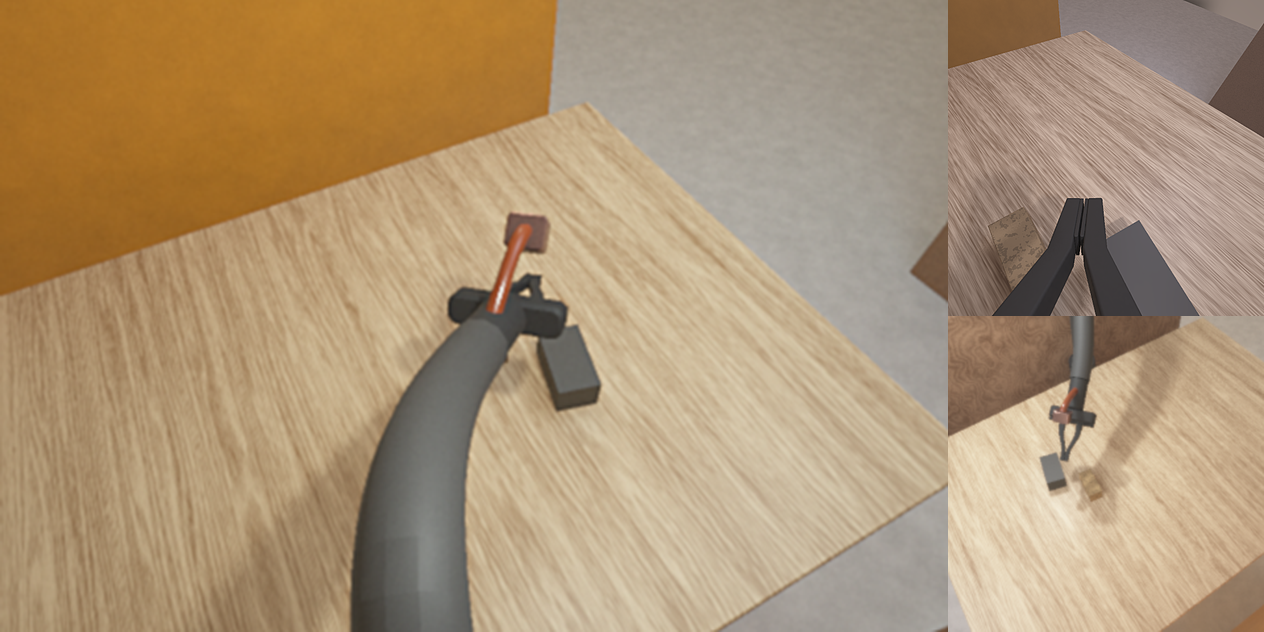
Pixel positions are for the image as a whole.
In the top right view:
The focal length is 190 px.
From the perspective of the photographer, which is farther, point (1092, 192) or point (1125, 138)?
point (1125, 138)

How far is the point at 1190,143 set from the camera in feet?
1.02

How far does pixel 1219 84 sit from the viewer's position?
82.34 inches

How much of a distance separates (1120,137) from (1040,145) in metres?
0.12

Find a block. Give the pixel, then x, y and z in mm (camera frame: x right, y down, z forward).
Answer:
(1147, 274), at (36, 99, 160)

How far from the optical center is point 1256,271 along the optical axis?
0.21 metres

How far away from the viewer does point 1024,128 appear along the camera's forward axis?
11.41 inches

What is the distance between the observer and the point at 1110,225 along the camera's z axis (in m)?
0.22

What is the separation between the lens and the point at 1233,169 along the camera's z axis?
28.9cm

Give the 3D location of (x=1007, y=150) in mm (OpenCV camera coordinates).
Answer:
(-138, -11, 264)

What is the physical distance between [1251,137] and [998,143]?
0.42 metres

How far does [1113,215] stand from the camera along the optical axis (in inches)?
8.98

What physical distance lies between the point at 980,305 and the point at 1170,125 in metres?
0.34

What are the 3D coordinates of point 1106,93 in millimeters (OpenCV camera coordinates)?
(1, -123, 361)

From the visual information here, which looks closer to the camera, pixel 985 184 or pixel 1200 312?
pixel 1200 312

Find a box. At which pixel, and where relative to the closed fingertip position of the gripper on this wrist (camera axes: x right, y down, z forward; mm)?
(1017, 244), offset (-69, 52, 70)

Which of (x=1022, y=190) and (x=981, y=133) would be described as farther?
(x=981, y=133)

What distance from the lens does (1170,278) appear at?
160 millimetres

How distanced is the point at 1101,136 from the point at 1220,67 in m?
2.70
